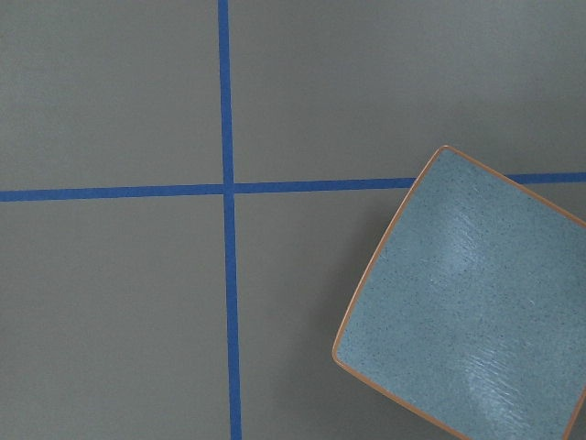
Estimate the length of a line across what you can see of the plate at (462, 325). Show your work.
Real span ≈ 21.3 cm
Opposite edges: (429, 420), (549, 202)
Apparent span = √((549 − 429)² + (420 − 202)²) = 249 px
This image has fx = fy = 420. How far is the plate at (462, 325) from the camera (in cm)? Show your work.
Depth = focal length × real span / apparent span = 420 × 21.3 / 249 = 35.9 cm
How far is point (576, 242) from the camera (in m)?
0.37
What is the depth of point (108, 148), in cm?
41.2
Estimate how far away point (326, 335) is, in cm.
40.7
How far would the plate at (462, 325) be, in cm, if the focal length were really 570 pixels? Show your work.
Depth = focal length × real span / apparent span = 570 × 21.3 / 249 = 48.8 cm
